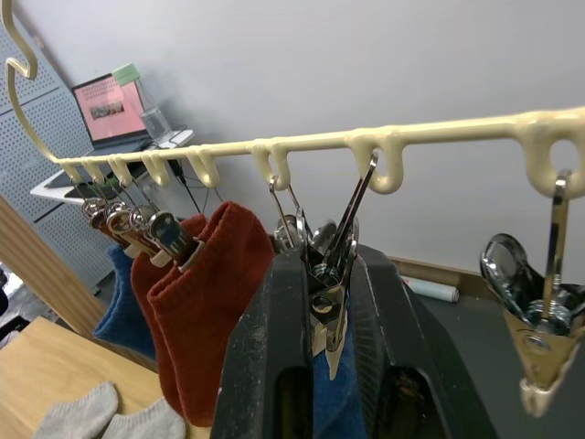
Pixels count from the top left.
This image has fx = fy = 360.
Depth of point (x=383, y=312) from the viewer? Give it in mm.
68
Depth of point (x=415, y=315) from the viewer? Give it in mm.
69
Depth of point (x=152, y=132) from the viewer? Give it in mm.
1289
